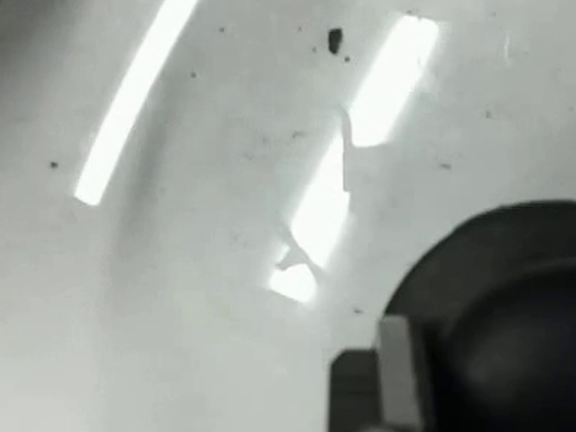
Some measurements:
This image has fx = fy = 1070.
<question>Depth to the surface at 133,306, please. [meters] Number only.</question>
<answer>0.322</answer>
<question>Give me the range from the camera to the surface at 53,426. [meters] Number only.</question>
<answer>0.333</answer>
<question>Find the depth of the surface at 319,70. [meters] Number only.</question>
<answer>0.302</answer>
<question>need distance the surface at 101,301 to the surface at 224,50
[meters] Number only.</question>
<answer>0.084</answer>
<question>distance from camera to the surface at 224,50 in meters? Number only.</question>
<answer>0.305</answer>
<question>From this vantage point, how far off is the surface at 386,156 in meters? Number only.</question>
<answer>0.303</answer>
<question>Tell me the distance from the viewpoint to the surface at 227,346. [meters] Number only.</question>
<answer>0.320</answer>
